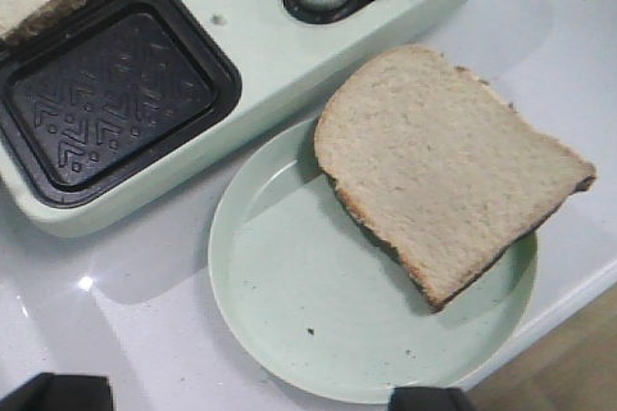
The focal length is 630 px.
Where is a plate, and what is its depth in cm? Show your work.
Position in the image: (317, 302)
Opposite edges: (218, 208), (493, 351)
Span in the image = √((493 - 218)² + (351 - 208)²) = 310 px
Physical span ≈ 17.5 cm
Depth = focal length · physical span / span in the image = 630 · 17.5 / 310 = 35.6 cm
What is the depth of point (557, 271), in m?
0.36
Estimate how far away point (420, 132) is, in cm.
36.5
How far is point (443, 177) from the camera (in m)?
0.36
